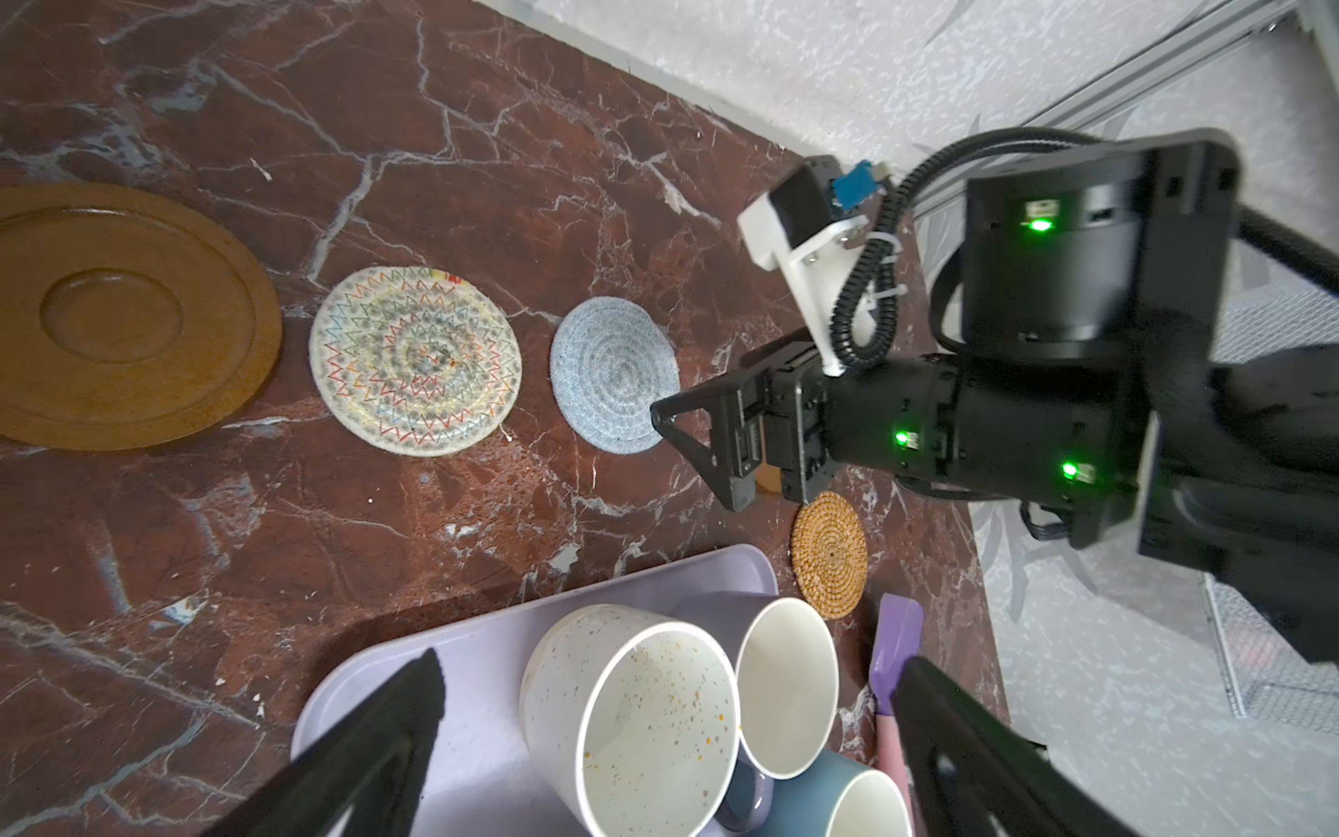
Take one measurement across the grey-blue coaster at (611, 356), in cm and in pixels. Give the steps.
True span: about 10.6 cm
Edge pixels: (586, 440), (639, 306)
Span in pixels = sqrt((639 - 586)^2 + (440 - 306)^2) = 144 px
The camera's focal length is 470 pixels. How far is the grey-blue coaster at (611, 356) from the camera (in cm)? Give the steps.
Depth = focal length * true span / span in pixels = 470 * 10.6 / 144 = 34.6 cm
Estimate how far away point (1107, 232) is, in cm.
14.3
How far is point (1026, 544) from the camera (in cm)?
62.9
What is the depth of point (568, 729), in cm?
19.9
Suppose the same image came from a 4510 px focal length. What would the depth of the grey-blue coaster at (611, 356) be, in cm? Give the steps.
Depth = focal length * true span / span in pixels = 4510 * 10.6 / 144 = 332.0 cm
